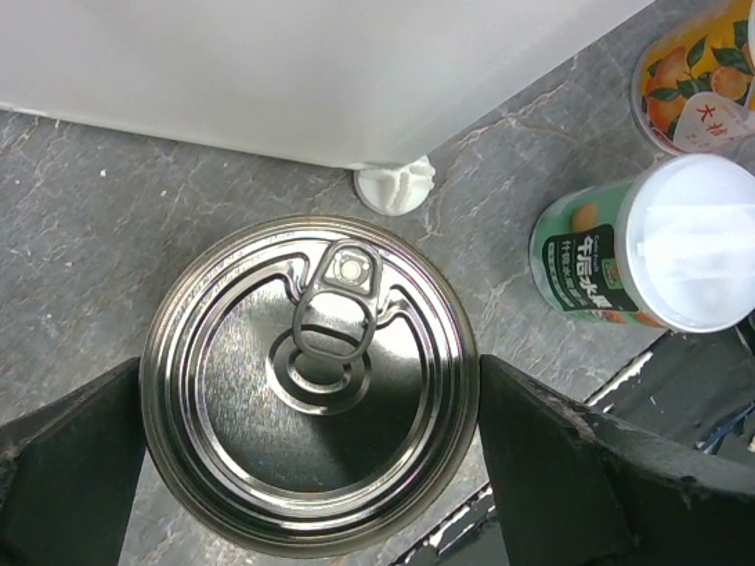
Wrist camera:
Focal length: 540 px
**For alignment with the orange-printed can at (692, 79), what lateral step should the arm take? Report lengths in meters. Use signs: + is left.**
-0.171

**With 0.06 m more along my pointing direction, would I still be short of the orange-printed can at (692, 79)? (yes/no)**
Yes

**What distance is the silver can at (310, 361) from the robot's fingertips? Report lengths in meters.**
0.021

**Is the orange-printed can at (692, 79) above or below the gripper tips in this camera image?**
Above

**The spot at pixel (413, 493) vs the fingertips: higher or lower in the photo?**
Lower

